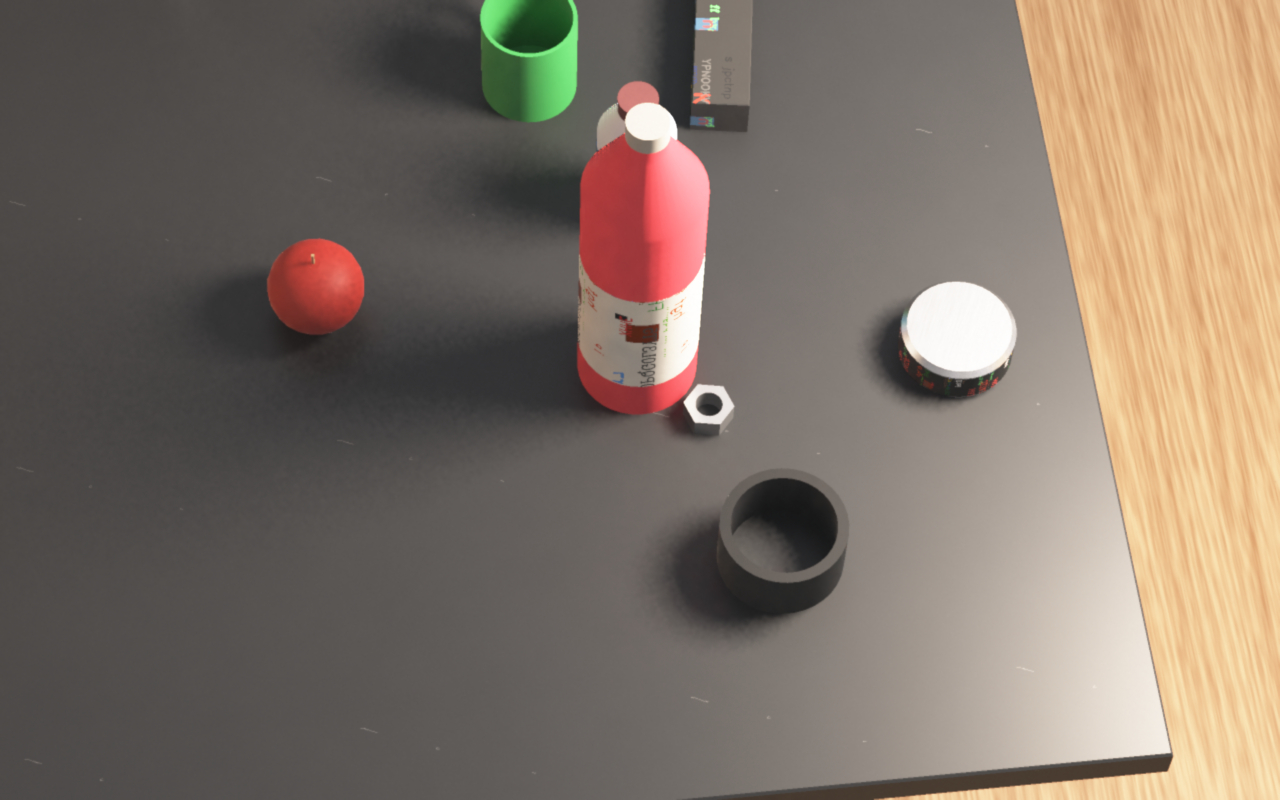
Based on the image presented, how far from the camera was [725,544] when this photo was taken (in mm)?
2434

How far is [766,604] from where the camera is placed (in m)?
2.45

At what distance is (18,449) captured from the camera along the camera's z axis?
2.51 meters

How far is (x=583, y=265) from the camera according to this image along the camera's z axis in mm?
2419

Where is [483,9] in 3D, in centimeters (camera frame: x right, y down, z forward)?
(-11.8, -29.5, 261.8)

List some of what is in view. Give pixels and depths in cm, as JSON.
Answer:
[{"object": "nut", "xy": [711, 398], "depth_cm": 253.9}]

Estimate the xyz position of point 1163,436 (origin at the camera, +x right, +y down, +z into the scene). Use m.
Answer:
(0.520, 0.036, 3.444)

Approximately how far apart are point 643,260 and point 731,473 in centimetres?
22.6

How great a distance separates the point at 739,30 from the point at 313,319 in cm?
41.5

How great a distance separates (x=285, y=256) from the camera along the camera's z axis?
2533mm

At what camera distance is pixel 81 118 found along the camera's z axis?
2.66m

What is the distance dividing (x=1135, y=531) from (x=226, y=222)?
114.0cm

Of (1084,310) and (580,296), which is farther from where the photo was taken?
(1084,310)

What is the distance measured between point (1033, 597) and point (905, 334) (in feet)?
0.72

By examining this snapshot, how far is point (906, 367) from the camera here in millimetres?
2557

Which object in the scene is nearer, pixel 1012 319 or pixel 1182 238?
pixel 1012 319

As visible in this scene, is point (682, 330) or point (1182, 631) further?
point (1182, 631)

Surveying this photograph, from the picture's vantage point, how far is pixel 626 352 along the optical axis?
8.094ft
